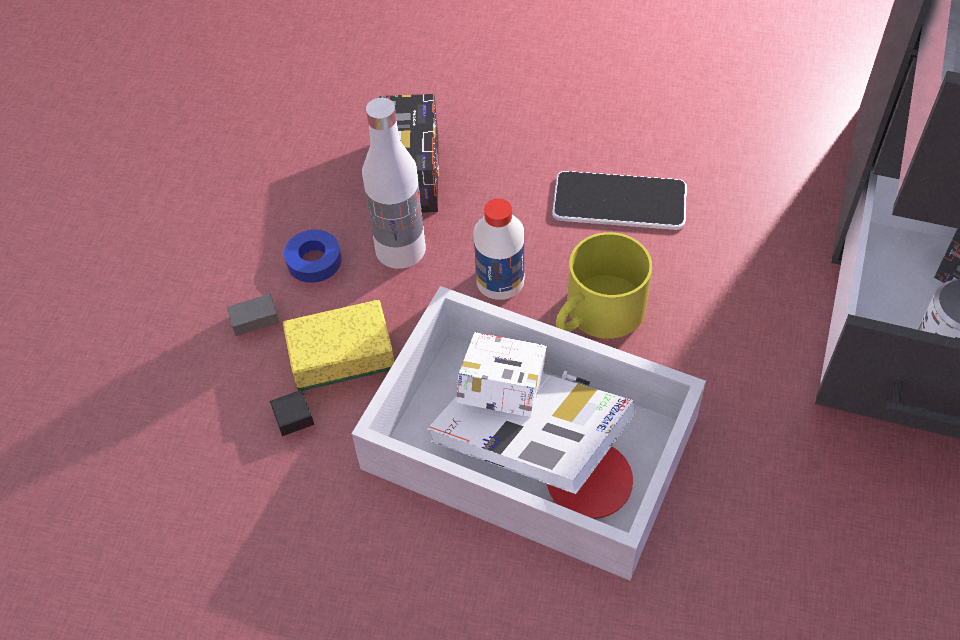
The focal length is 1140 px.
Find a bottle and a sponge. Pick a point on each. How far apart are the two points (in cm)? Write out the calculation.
Bottle: at (499, 251), depth ≈ 124.3 cm
Sponge: at (338, 345), depth ≈ 123.7 cm
Difference across the image ≈ 20.2 cm
Depth difference = 124.3 - 123.7 = 0.6 cm
Total distance = sqrt(difference across the image^2 + depth difference^2) = sqrt(20.2^2 + 0.6^2) = 20.2 cm
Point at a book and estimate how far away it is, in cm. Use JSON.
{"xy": [541, 438], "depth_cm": 113.1}
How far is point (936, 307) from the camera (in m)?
1.13
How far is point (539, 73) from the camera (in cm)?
153.0
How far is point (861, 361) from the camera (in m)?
1.13
